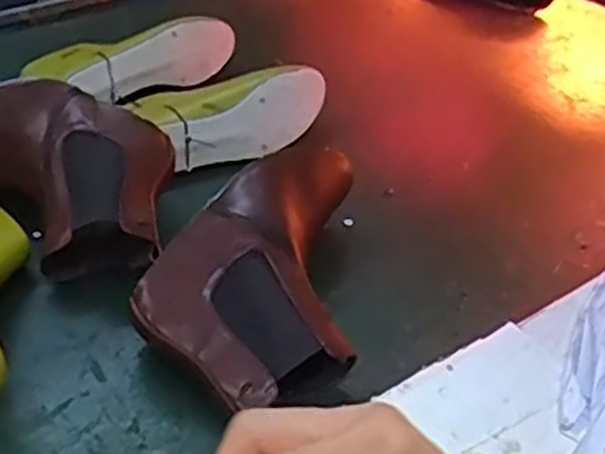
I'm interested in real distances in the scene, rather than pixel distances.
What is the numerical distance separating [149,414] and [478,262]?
341 millimetres

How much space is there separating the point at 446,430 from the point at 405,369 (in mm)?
89

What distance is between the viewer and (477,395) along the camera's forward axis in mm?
577

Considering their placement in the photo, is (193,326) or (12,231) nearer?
(193,326)

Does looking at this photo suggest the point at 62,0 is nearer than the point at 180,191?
No

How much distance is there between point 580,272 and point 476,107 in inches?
13.77

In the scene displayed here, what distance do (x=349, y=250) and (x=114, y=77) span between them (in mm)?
357

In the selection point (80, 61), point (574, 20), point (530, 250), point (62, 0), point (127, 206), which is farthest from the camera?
point (574, 20)

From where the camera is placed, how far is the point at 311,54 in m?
1.210

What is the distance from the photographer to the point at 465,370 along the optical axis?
0.590 meters

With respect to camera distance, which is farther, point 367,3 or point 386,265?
point 367,3

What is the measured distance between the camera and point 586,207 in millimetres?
826

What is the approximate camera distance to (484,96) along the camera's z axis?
104.2 cm

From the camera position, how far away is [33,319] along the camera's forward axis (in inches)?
25.99

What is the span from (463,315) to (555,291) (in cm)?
9.7

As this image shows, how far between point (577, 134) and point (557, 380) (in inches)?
17.72

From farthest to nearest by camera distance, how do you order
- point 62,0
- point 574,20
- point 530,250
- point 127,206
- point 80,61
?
point 574,20, point 62,0, point 80,61, point 530,250, point 127,206

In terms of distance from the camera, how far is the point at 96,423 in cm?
57.2

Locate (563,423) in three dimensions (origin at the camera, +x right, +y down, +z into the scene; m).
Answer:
(0.183, 0.138, 0.567)

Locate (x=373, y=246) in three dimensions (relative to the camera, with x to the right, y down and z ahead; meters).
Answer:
(0.065, 0.018, 0.738)

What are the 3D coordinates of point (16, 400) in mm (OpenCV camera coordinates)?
(-216, 131, 591)

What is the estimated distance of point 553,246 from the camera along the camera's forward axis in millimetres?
773

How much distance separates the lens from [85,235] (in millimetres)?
692
